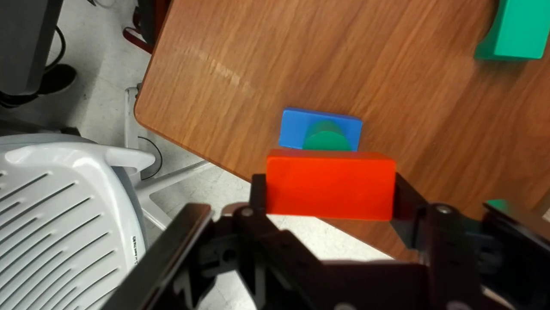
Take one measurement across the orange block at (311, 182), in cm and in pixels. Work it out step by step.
True size ≈ 5.9 cm
Endpoints: (266, 180), (394, 187)
Size in the image = √((394 − 266)² + (187 − 180)²) = 128 px
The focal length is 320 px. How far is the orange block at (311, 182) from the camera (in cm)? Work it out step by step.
Depth = focal length × true size / size in the image = 320 × 5.9 / 128 = 14.8 cm
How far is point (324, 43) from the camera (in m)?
0.246
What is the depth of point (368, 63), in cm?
24.3
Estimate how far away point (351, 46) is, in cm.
24.3
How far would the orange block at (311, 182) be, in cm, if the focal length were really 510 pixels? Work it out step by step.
Depth = focal length × true size / size in the image = 510 × 5.9 / 128 = 23.5 cm
